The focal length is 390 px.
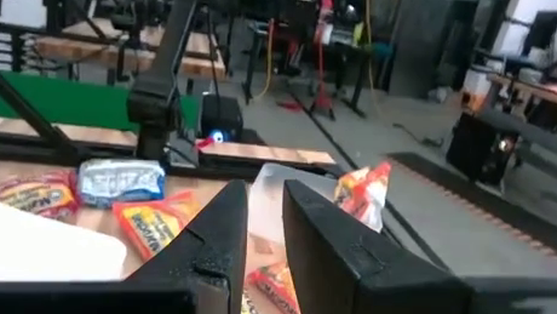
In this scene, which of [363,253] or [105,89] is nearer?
[363,253]

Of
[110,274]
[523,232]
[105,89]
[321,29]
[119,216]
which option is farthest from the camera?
[321,29]

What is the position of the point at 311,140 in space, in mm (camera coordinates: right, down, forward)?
(284, -155, 3572)

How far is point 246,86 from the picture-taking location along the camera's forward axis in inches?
188.17

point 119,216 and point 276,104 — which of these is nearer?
point 119,216

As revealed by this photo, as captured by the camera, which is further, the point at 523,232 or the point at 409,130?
the point at 409,130

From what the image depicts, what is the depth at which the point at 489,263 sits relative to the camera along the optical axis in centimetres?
228.9

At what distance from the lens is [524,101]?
3553 millimetres

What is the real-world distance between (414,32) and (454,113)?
1.156 m

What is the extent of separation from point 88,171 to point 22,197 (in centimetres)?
10.8

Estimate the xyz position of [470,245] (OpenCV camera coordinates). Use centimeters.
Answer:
(109.4, 50.4, 242.6)

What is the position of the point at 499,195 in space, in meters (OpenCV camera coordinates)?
(1.678, 0.290, 3.229)

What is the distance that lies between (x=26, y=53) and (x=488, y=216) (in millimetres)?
2944

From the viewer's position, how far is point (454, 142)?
11.945ft

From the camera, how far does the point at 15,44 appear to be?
163.6 cm

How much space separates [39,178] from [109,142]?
0.246m

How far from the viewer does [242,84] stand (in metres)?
5.014

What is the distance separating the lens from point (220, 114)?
7.089 feet

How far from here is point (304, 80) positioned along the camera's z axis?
16.707ft

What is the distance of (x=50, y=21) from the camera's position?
6.323 ft

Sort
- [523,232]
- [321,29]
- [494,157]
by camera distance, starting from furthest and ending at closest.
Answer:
[321,29] → [494,157] → [523,232]

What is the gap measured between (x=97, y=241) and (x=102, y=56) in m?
1.457

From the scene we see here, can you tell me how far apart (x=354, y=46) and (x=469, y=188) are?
213.1cm
